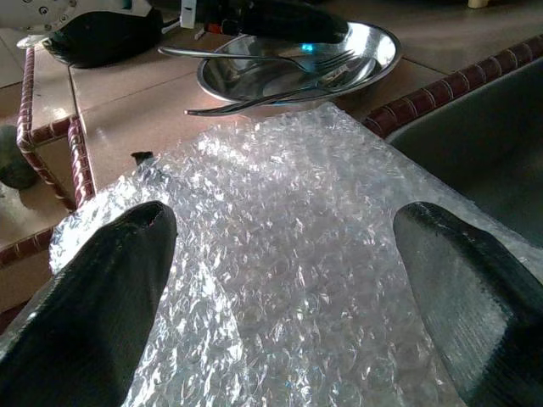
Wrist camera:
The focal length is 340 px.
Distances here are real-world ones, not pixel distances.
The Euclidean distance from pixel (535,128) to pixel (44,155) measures 508mm.
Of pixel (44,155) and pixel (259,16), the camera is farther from pixel (44,155).
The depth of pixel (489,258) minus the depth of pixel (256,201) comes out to -101mm.
